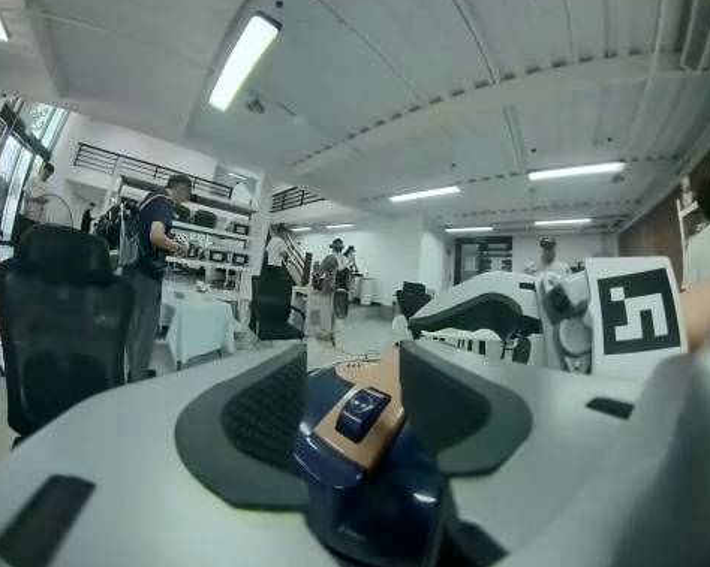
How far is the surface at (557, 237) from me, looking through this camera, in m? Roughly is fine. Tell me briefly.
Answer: Roughly 4.2 m from the viewpoint.
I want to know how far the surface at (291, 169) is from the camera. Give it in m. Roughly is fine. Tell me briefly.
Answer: 3.4 m or so.
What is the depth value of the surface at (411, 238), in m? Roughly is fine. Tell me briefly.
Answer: 4.9 m.
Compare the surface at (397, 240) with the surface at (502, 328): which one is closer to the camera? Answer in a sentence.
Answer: The surface at (502, 328) is in front.
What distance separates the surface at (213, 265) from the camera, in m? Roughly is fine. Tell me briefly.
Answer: Somewhere near 2.6 m.
